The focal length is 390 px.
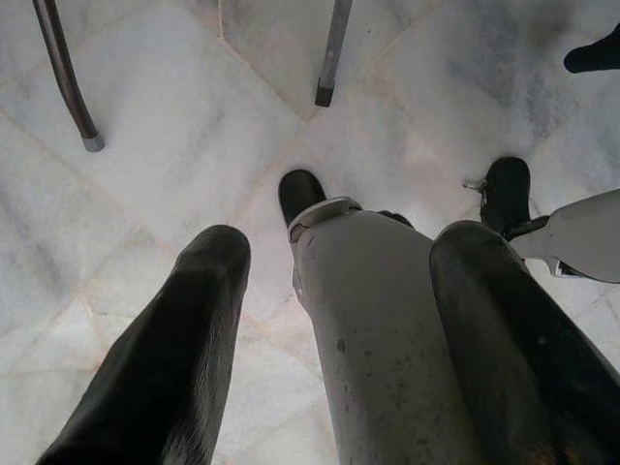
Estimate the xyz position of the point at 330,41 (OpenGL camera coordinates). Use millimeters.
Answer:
(25, 242, -482)

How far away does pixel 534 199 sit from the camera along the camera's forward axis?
1.986 feet

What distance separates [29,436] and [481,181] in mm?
840

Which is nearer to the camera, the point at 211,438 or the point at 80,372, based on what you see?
the point at 211,438

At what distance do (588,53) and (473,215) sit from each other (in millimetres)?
251

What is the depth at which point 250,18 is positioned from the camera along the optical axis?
0.533 metres

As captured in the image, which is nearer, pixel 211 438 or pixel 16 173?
pixel 211 438

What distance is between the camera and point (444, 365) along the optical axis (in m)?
0.088

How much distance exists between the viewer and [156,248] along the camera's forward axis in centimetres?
58.5

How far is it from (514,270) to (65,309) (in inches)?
26.77

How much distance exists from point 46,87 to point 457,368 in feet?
2.129

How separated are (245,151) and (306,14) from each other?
0.687 feet

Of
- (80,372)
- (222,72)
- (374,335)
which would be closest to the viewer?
(374,335)

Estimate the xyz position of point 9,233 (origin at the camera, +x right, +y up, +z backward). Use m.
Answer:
(-0.450, 0.000, -0.571)

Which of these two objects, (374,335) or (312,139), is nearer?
(374,335)

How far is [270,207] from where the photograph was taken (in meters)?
0.583

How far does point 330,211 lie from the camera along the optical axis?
0.889 feet

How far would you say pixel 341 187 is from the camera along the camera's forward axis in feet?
1.915

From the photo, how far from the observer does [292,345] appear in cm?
62.2

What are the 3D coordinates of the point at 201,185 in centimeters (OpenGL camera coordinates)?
(-16.3, 7.2, -57.2)

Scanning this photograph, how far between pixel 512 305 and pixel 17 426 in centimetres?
82.0

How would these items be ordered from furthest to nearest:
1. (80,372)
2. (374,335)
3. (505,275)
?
(80,372) > (374,335) > (505,275)

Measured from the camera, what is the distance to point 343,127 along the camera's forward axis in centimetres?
56.8
